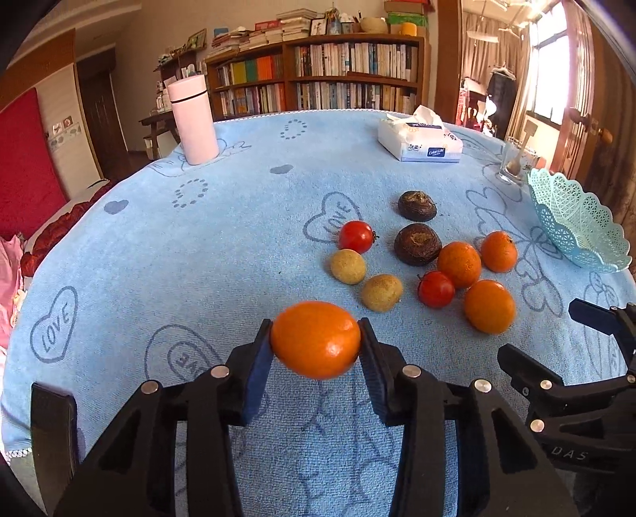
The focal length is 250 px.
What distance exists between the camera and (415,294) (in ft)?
0.58

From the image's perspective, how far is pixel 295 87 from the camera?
4.174 feet

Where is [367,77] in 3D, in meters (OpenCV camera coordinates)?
(0.276, -0.986, 1.011)

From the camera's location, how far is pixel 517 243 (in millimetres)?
210

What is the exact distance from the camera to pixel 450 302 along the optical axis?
17.0 centimetres

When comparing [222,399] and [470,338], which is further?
[470,338]

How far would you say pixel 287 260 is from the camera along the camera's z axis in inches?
8.03

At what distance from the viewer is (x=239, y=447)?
0.10 metres

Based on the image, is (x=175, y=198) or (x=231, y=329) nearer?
(x=231, y=329)

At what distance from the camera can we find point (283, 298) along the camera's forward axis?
0.18 meters

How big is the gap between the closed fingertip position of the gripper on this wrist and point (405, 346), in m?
0.07

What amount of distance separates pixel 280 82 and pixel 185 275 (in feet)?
5.33

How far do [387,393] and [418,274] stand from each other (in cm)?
14.2

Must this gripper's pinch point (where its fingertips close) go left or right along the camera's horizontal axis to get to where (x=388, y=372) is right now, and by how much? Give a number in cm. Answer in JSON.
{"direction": "right", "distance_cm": 2.5}

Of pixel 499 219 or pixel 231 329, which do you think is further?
pixel 499 219

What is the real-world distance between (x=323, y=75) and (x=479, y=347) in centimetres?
153.5

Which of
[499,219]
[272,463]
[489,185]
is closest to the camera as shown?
[272,463]

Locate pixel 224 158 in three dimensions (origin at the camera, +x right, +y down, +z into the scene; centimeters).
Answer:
(-15.2, -17.5, 36.5)

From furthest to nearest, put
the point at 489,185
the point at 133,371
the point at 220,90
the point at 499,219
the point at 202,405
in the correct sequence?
the point at 220,90 → the point at 489,185 → the point at 499,219 → the point at 133,371 → the point at 202,405

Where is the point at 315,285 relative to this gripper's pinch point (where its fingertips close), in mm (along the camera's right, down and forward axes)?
(0, -17, 55)

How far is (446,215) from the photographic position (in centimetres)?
24.4

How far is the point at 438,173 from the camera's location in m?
0.30

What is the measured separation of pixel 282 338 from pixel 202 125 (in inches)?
15.39

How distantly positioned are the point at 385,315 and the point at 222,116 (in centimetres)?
216.8

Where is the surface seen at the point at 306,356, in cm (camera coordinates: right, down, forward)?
(-0.3, 3.8, 9.3)

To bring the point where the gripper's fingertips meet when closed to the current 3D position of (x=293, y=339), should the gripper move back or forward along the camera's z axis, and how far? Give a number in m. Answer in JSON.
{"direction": "back", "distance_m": 0.034}

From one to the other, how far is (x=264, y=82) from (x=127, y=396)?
1780mm
